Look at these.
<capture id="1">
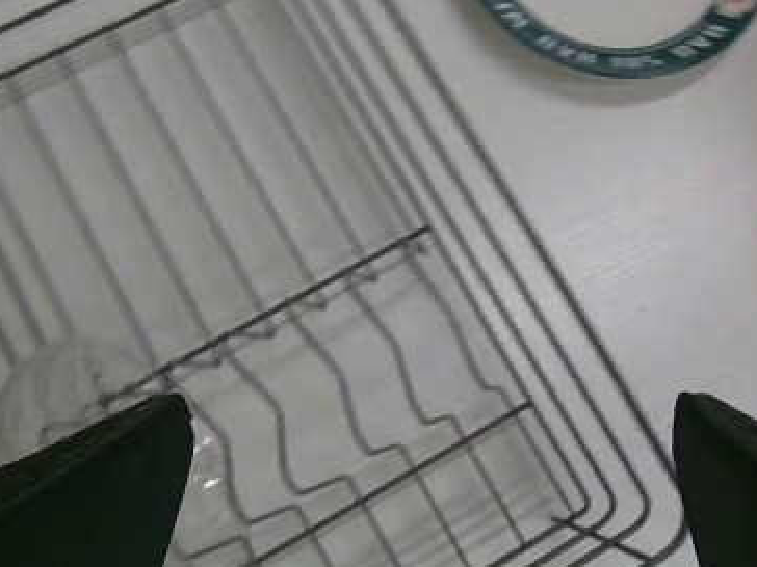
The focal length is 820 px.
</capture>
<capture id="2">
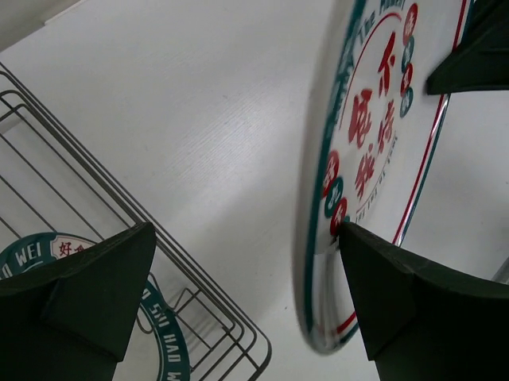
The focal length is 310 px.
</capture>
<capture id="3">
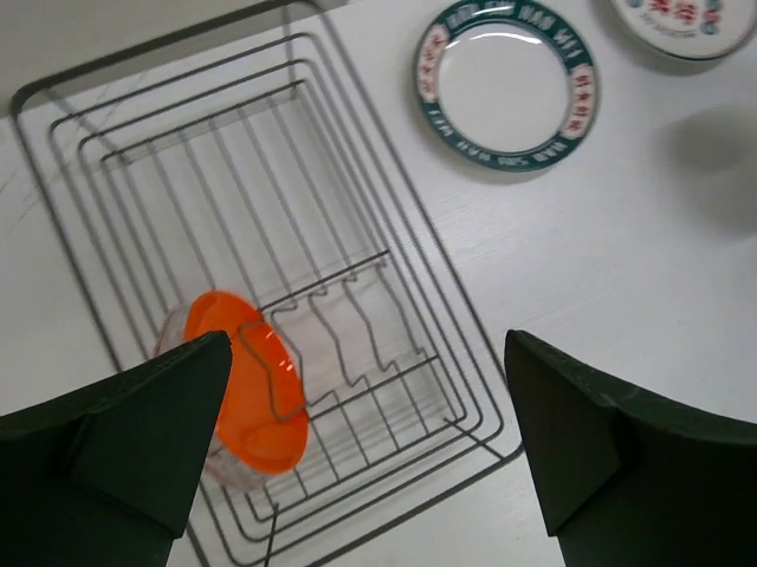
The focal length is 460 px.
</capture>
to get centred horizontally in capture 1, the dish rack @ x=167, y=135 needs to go right.
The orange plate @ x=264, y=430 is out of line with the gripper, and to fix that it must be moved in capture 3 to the right.
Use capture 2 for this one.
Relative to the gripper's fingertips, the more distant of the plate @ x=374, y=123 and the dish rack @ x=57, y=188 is the dish rack.
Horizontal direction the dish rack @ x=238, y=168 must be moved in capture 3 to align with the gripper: right.
